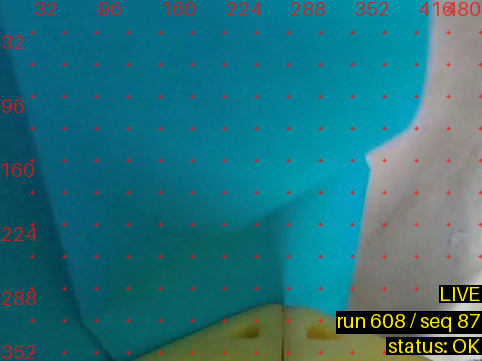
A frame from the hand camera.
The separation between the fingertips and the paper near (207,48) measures 55 millimetres.
